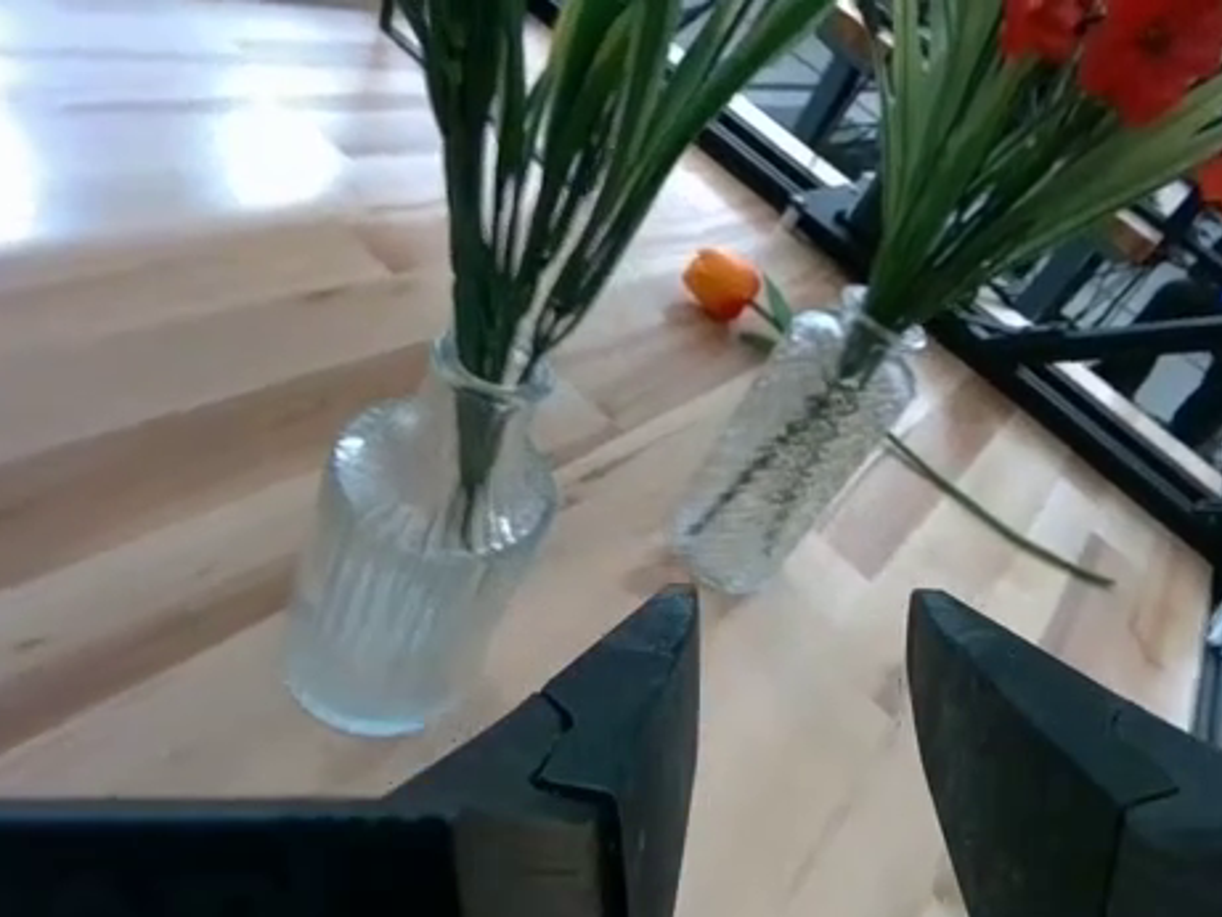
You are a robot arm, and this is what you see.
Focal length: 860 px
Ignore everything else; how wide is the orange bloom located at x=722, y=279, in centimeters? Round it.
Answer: Around 4 cm across.
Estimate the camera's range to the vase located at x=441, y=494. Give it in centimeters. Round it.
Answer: That's 21 cm.
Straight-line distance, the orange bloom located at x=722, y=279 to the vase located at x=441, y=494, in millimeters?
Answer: About 335 mm apart.
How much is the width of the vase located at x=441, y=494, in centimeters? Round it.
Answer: 5 cm
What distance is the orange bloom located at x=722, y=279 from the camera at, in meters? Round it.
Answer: Close to 0.51 m.
